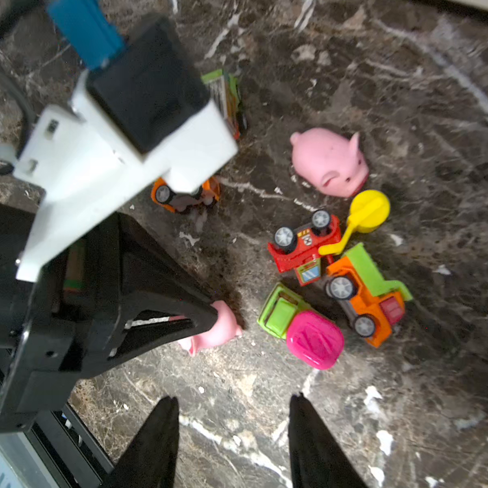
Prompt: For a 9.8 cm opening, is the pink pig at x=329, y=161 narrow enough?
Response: Yes.

